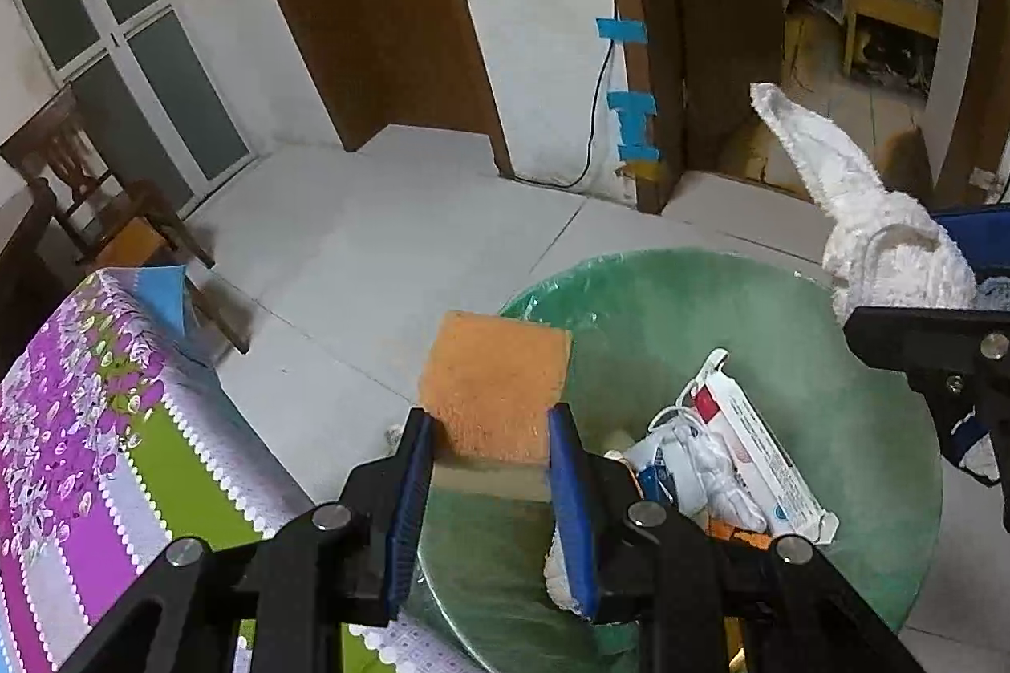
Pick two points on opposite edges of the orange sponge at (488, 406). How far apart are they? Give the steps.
Actual span: about 5.2 cm
Edges: (476, 492), (502, 318)
Span in pixels = sqrt((502 - 476)^2 + (492 - 318)^2) = 176 px
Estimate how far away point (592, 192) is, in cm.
144.7
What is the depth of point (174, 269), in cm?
53.9
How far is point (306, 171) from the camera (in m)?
2.067
